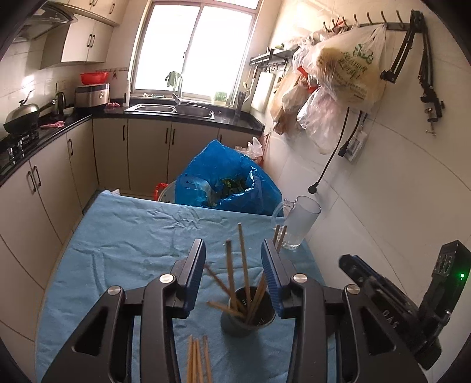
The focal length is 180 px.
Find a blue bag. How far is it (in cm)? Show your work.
Location: (198, 186)
Edges: (184, 170), (273, 182)
Size in pixels = sqrt((273 - 184)**2 + (182 - 170)**2) = 90 px
Actual size ~ 39.5 cm
Distance from the camera = focal length * actual size / size in pixels = 180 * 39.5 / 90 = 79.0 cm
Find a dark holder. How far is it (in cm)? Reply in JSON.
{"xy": [232, 325], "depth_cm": 24.8}
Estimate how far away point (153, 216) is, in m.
0.49
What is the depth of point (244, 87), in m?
1.53
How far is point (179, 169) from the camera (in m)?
1.45
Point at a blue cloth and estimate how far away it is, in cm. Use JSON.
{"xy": [125, 242], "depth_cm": 38.5}
